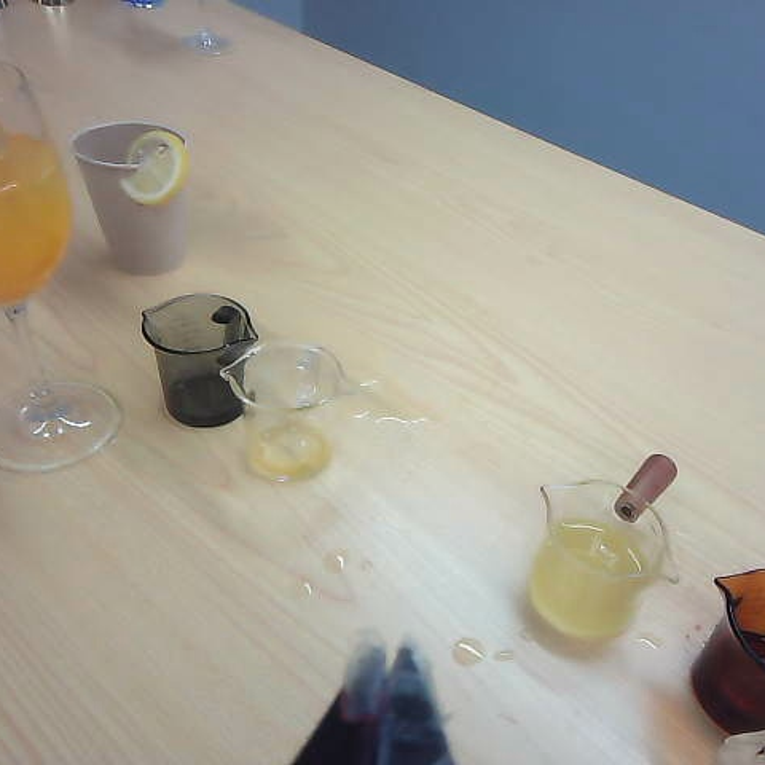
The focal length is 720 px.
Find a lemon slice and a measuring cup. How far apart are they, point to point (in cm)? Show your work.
Lemon slice: pixel (156, 152), depth ≈ 49.0 cm
Measuring cup: pixel (196, 333), depth ≈ 44.6 cm
Gap across the image ≈ 13.2 cm
Depth gap = 49.0 − 44.6 = 4.4 cm
Straight-line distance = √(gap across the image² + depth gap²) = √(13.2² + 4.4²) = 13.9 cm
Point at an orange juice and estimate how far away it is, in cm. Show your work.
Pixel: (5, 187)
Edge pixels: (5, 133), (5, 303)
Apparent size = 303 − 133 = 170 px
Actual size ≈ 7.9 cm
Distance = focal length × actual size ÷ apparent size = 720 × 7.9 ÷ 170 = 33.5 cm
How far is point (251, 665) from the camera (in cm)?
33.6
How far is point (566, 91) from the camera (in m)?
1.035
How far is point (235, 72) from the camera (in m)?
0.890
